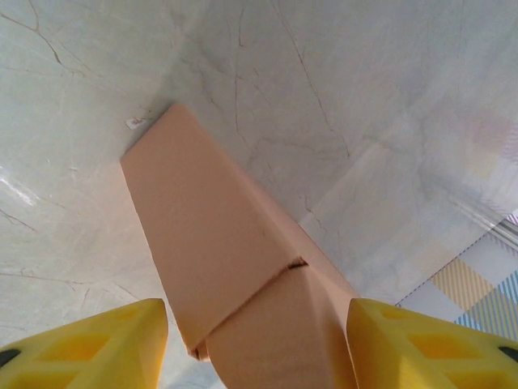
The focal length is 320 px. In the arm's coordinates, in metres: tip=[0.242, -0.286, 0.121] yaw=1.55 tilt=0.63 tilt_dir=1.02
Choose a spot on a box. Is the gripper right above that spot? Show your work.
Box: pixel (248, 283)
Where the gripper would land: (144, 148)
Offset right in the image ≈ 0.001 m
Offset up in the image ≈ 0.012 m, after correcting for the viewing angle (in raw pixels, the point is below the landing spot)
Image right, in the arm's axes = (cos(yaw), sin(yaw)) = (cos(1.55), sin(1.55)) = (0.021, 1.000)
Image up, in the arm's axes = (-sin(yaw), cos(yaw)) = (-1.000, 0.021)
Move = offset right × image right + offset up × image up = 0.001 × (0.021, 1.000) + 0.012 × (-1.000, 0.021) = (-0.012, 0.001) m
New position = tip + move = (0.242, -0.286) + (-0.012, 0.001) = (0.230, -0.285) m
Length of the move = √((-0.012)² + 0.001²) = 0.012 m
Lined up (within 0.02 m)? 0.012 < 0.02, so yes
